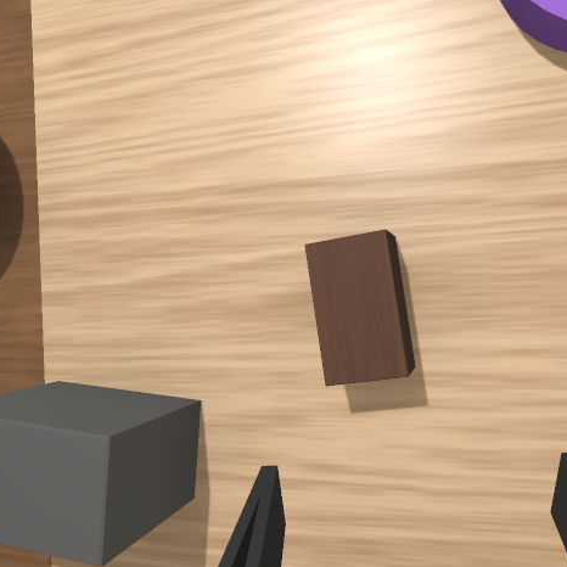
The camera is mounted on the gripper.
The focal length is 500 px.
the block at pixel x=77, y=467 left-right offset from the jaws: 11.5cm left
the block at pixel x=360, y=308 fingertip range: 11.8cm
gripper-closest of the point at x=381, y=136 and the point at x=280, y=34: the point at x=381, y=136
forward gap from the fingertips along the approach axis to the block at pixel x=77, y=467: 7.8cm
